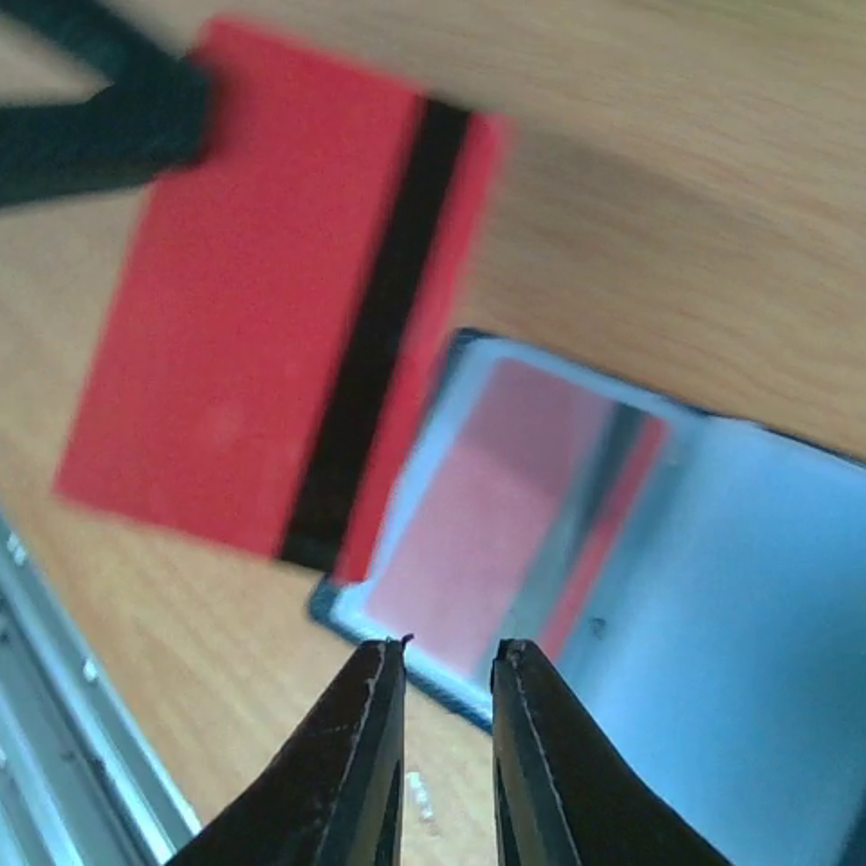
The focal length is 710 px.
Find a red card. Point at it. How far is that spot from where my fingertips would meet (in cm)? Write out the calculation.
Where the fingertips would meet: at (447, 679), depth ≈ 9.5 cm
Red card: at (264, 370), depth ≈ 11.4 cm
Forward = object depth − fingertip depth = 11.4 − 9.5 = 1.9 cm
Right of the fingertips ≈ -2.9 cm
Down from the fingertips ≈ -4.3 cm
Total distance = √(forward² + right² + down²) = √(1.9² + (-2.9)² + (-4.3)²) = 5.5 cm
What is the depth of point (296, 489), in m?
0.115
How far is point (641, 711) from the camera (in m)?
0.166
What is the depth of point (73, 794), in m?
0.235
